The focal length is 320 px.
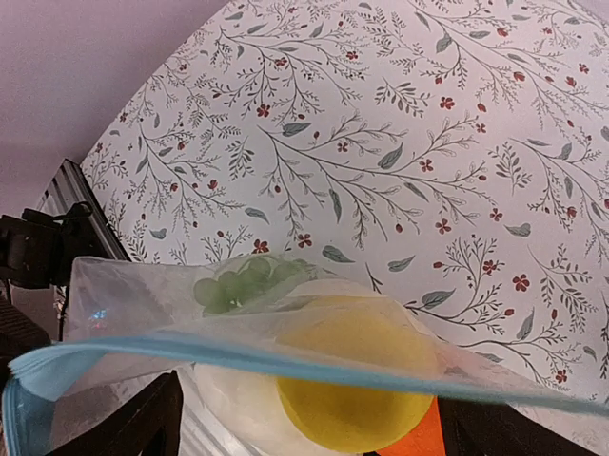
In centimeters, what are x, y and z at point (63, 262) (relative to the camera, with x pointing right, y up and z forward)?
(-29.7, -4.5, 31.9)

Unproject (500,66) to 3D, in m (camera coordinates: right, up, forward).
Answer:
(0.226, 0.187, 0.299)

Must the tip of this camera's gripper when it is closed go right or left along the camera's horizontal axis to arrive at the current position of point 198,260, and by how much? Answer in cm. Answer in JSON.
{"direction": "left", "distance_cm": 11.8}

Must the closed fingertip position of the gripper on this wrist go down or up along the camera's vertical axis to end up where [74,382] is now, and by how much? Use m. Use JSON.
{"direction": "up", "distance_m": 0.022}

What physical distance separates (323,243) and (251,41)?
1.001ft

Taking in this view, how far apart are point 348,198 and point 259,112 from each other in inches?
6.03

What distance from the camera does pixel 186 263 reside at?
1.127 feet

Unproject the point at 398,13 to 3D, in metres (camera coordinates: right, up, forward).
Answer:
(0.121, 0.278, 0.350)

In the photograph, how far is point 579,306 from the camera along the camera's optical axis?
22.6 centimetres

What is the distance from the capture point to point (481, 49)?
0.309 m

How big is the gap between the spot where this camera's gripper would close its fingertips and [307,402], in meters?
0.028

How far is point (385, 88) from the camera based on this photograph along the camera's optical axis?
32.9 cm

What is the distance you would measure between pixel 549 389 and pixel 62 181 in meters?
0.731

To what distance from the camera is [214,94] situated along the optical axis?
391 mm

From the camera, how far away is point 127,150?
41.5 cm

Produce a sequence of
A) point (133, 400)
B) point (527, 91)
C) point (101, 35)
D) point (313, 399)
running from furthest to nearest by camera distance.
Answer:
point (101, 35), point (527, 91), point (313, 399), point (133, 400)

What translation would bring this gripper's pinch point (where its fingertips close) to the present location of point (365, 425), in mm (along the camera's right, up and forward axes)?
(23, -27, 18)

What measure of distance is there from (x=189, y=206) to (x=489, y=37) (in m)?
0.422

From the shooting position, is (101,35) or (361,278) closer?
(361,278)

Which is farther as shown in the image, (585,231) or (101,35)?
(101,35)

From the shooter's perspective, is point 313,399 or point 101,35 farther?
point 101,35

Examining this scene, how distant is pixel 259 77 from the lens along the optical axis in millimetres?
378

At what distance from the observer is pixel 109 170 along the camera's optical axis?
0.417 metres

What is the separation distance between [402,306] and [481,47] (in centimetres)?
31.6

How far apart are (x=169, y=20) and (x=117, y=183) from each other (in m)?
0.291

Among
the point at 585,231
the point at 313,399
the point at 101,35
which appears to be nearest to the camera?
the point at 313,399

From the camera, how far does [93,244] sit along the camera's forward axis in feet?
1.223
